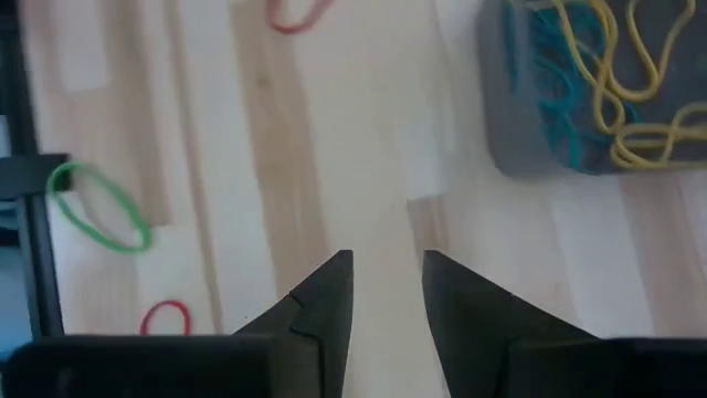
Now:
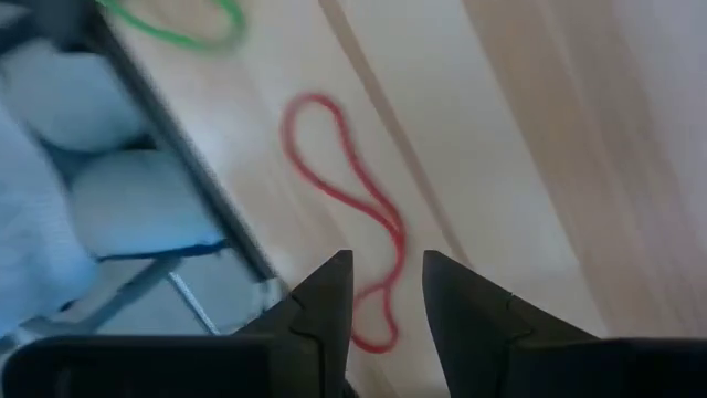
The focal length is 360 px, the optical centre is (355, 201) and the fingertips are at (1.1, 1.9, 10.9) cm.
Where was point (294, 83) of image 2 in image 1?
[164, 290]
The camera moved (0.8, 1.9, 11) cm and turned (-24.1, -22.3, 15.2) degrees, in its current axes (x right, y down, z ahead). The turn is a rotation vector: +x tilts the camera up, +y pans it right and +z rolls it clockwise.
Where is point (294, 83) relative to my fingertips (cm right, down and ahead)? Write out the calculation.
Same point in image 1: (164, 290)
Lens distortion: small
With the camera's turn undone = (164, 290) rotated by (24.1, 22.3, -15.2) degrees = (329, 158)
Parallax in y = 158 - 83 = 75 px
Pixels from centre = 158 - 201 = -43 px
Depth = (focal length × move down - pixels from centre × move ahead) / parallax = (360 × 1.9 - (-43) × 11) / 75 = (684 - (-473)) / 75 = 1157 / 75 = 15.4 cm
Right of the camera = (x - centre x) × depth / focal length = (294 - 355) × 15.4 / 360 = -2.6 cm
Down from the camera = (y - centre y) × depth / focal length = (83 - 201) × 15.4 / 360 = -5.0 cm
From the fingertips = (right, down, depth) - fingertips = (-2.6, -5.0, 15.4) - (1.1, 1.9, 10.9) = (-3.7, -6.9, 4.5) cm
Between the fingers? no
